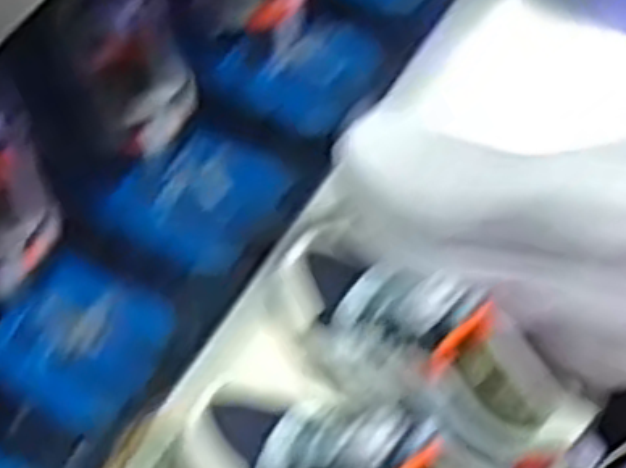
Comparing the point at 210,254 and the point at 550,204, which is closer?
the point at 550,204

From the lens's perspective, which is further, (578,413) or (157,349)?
(157,349)

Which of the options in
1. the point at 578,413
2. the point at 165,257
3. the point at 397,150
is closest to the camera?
the point at 578,413

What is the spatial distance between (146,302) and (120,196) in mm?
84

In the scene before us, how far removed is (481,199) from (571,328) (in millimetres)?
101

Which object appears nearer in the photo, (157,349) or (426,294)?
(426,294)

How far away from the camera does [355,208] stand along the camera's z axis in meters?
0.700

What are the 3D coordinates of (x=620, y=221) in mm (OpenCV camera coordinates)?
(169, -7, 615)

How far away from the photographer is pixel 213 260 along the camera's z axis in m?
0.796

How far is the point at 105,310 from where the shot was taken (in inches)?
29.69

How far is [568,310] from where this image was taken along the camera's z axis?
66.1 centimetres

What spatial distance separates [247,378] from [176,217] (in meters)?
0.145

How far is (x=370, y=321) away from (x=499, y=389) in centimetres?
8.5

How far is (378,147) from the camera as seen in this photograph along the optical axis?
69.2 centimetres

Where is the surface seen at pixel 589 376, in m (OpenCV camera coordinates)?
(0.174, 0.090, 0.703)

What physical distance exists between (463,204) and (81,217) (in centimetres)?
28.9

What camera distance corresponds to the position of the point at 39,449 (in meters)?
0.709

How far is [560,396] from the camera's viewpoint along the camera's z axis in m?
0.639

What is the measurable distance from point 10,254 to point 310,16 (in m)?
0.306

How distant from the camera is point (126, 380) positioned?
731 mm

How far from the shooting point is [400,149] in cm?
69.2

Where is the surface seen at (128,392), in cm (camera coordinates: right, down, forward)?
(-12.0, 10.3, 72.8)

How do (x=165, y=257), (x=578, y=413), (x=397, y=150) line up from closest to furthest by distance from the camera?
(x=578, y=413)
(x=397, y=150)
(x=165, y=257)
